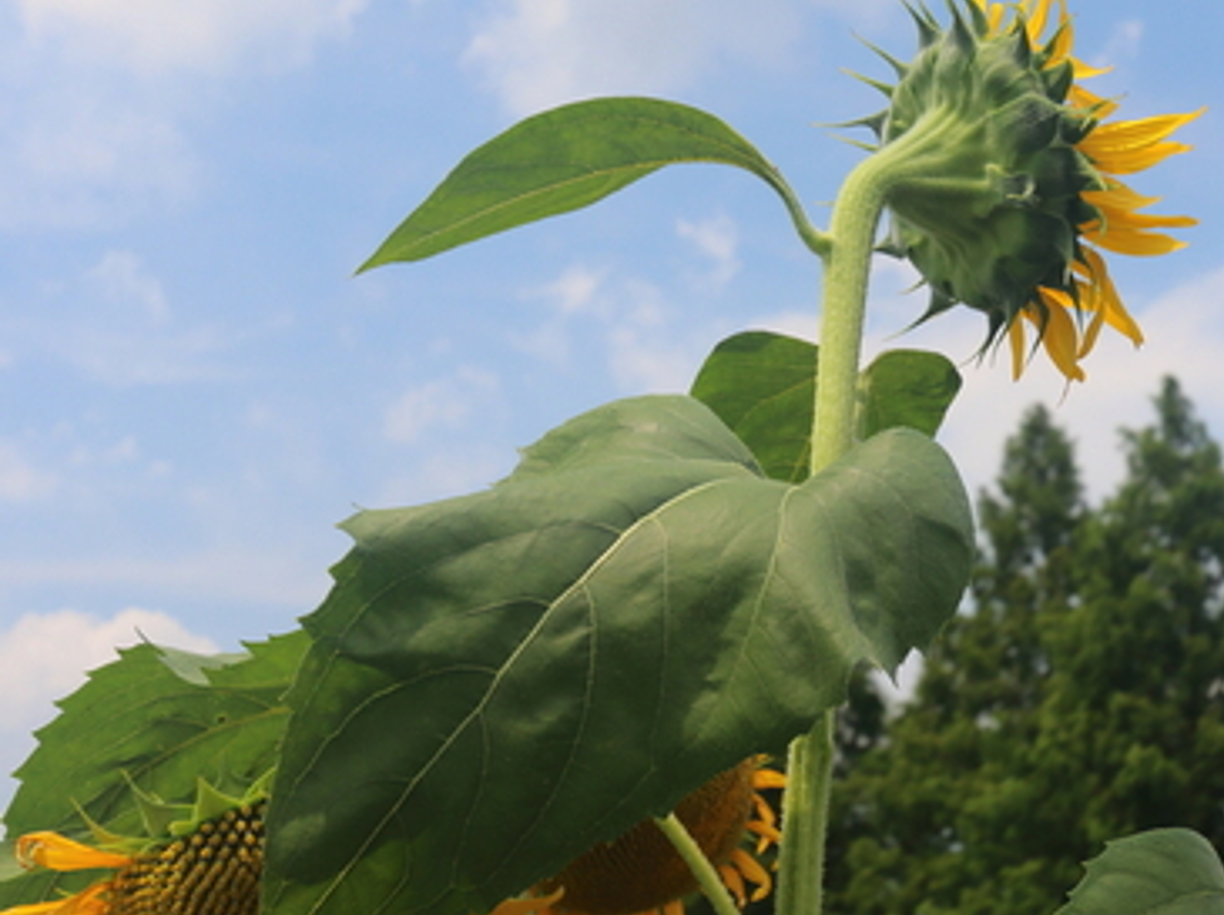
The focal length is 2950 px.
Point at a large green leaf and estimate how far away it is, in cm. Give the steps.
Pixel: (585, 655)
Edge pixels: (269, 842), (940, 454)
Apparent size = √((940 − 269)² + (842 − 454)²) = 775 px
Actual size ≈ 22.6 cm
Distance from the camera = focal length × actual size / apparent size = 2950 × 22.6 / 775 = 86.0 cm
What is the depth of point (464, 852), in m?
0.844
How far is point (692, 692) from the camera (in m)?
0.864
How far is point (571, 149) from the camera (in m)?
1.121
